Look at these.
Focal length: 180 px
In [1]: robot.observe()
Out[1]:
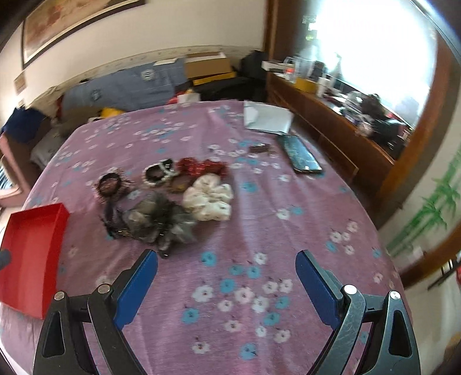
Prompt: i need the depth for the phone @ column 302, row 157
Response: about 0.42 m

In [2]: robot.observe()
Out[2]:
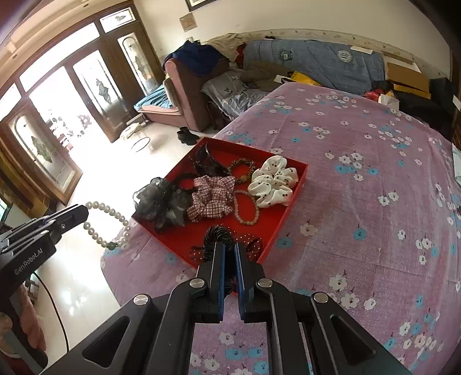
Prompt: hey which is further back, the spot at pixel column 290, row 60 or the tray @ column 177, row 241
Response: the spot at pixel column 290, row 60

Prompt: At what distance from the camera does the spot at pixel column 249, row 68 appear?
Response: about 1.59 m

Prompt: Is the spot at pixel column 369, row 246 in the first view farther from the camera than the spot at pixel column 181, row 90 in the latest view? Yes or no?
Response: no

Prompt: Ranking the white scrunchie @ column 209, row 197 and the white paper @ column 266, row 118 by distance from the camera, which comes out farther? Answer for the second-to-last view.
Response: the white paper

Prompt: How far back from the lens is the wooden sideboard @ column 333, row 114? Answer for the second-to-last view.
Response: about 0.52 m

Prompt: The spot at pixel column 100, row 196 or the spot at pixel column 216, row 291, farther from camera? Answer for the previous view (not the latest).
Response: the spot at pixel column 100, row 196

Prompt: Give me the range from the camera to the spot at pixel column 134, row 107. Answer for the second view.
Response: about 2.61 m

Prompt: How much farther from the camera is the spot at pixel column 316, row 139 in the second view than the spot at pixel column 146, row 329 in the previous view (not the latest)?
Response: 0.22 m

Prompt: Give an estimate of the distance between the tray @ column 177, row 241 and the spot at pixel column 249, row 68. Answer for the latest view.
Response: about 1.89 m

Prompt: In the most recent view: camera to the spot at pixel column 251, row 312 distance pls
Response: about 0.06 m

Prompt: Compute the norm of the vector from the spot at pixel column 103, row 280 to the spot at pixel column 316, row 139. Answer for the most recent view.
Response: about 1.72 m

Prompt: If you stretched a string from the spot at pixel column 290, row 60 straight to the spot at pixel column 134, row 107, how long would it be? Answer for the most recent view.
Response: about 2.59 m

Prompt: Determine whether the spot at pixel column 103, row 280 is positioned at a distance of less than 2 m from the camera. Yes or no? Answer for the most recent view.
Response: yes

